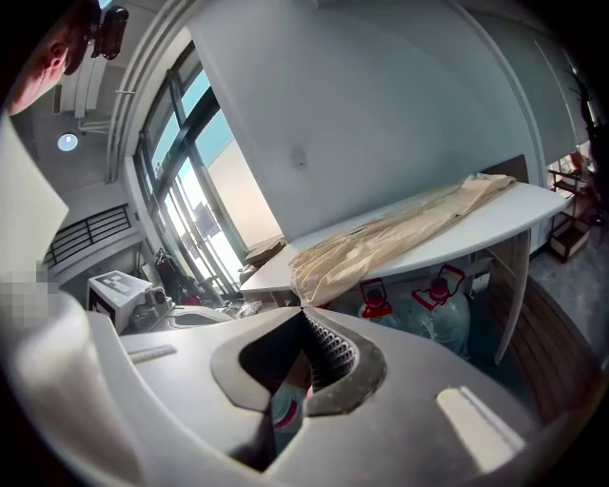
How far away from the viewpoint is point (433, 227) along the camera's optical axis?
11.27 inches

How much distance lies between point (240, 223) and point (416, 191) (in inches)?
69.69

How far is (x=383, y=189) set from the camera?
788mm

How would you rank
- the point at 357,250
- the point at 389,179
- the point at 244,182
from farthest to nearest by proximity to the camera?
1. the point at 244,182
2. the point at 389,179
3. the point at 357,250

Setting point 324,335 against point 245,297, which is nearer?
point 324,335

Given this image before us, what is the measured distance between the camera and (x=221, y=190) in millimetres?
1618

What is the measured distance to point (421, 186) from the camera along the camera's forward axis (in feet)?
2.30

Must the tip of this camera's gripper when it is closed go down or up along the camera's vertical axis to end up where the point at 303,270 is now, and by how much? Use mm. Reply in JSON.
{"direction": "down", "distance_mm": 46}

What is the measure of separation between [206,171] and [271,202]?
1299 millimetres

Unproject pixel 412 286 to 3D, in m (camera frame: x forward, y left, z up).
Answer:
(0.502, -0.451, -0.202)

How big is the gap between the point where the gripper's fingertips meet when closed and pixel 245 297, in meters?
1.08

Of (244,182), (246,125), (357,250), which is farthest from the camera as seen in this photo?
(244,182)

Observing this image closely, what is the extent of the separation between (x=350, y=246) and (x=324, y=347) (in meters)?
0.40

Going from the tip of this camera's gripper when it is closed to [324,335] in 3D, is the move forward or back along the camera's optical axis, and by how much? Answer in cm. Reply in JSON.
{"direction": "back", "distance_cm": 2.5}

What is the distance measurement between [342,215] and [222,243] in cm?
173.6

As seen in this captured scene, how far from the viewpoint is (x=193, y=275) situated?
2534 mm

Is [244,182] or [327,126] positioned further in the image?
[244,182]

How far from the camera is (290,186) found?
98.6 cm

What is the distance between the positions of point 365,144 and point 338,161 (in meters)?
0.20

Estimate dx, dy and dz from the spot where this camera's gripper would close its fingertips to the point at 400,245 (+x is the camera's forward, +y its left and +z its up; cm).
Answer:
(19.6, -23.2, 3.6)

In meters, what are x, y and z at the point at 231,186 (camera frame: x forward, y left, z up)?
(1.533, 0.854, 0.608)

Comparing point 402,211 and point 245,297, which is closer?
point 402,211

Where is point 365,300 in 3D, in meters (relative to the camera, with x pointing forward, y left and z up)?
(0.573, -0.268, -0.269)

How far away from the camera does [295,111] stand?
771 millimetres

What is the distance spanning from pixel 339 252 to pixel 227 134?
178.7cm

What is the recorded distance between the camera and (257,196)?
4.775 feet

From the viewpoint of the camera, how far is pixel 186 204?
1.91 meters
